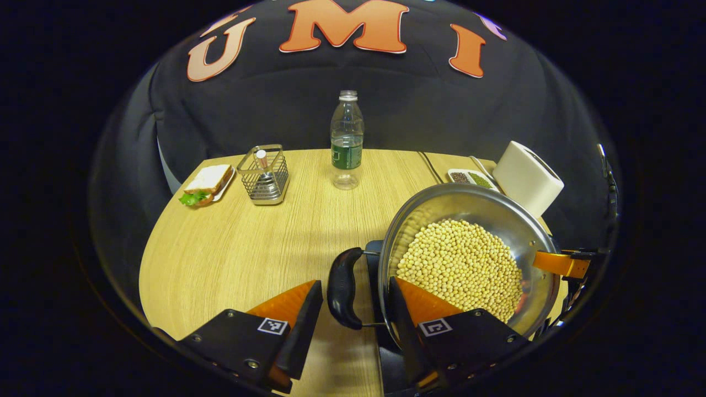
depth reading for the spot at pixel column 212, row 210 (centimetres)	30
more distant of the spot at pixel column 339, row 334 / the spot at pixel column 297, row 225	spot at pixel column 297, row 225
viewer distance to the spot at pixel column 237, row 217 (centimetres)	29
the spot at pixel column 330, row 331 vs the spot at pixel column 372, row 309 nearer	spot at pixel column 330, row 331
